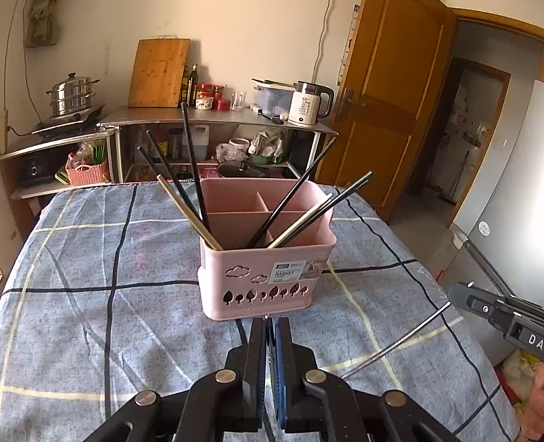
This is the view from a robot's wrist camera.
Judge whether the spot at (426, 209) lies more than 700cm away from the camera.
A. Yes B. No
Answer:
B
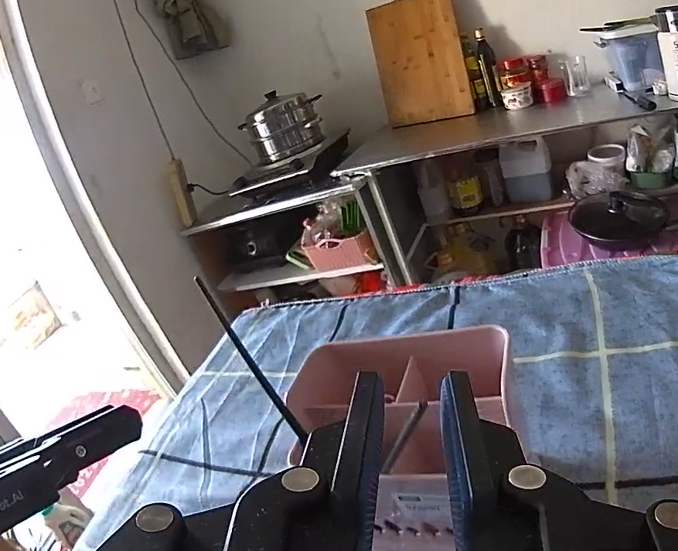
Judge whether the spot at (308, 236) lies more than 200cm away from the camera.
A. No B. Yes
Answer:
A
